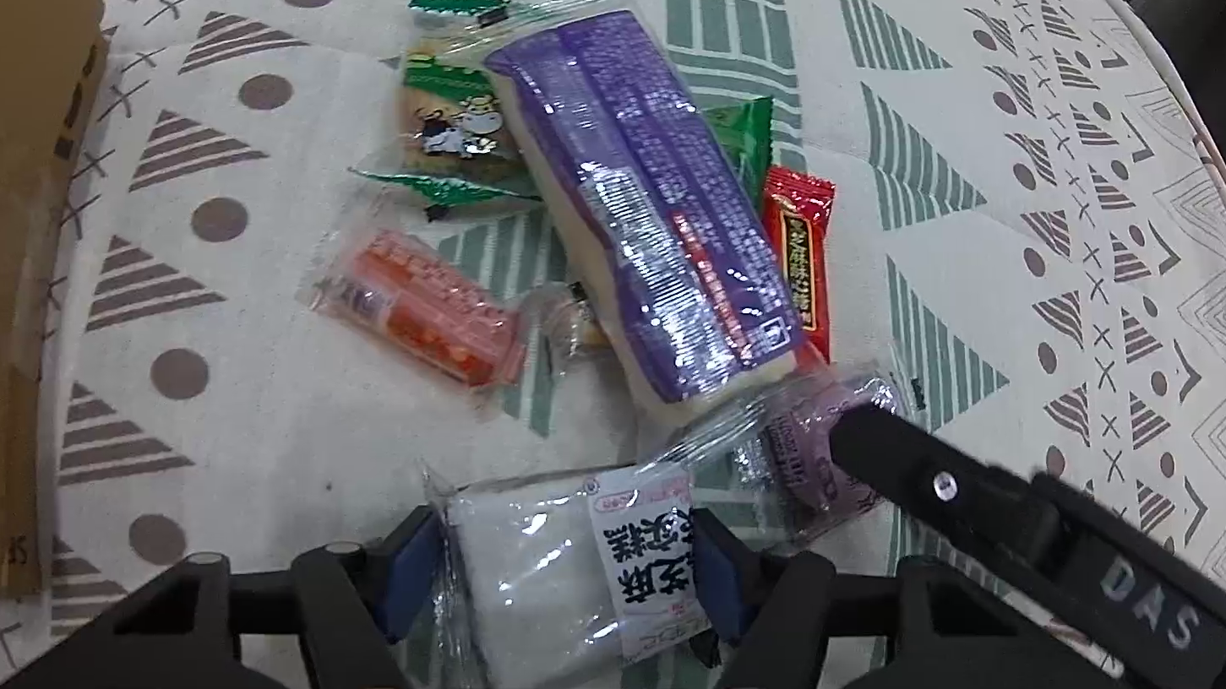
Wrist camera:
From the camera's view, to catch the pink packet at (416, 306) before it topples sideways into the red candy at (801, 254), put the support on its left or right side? Right.
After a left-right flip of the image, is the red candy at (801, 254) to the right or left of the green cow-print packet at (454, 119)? Left.
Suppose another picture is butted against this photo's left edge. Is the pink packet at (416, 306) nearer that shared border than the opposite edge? Yes.
